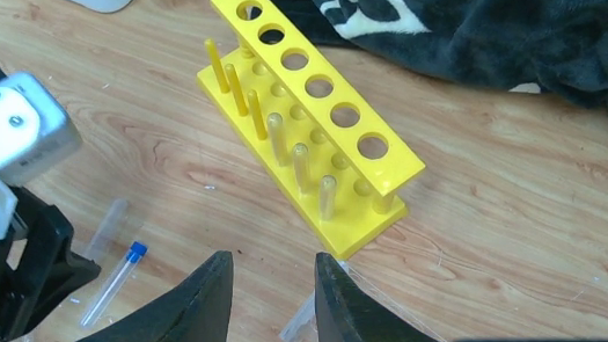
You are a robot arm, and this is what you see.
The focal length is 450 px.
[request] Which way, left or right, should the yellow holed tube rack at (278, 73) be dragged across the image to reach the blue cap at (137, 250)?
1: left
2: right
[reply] 1
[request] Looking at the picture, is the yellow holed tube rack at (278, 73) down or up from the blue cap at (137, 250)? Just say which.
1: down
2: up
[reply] 2
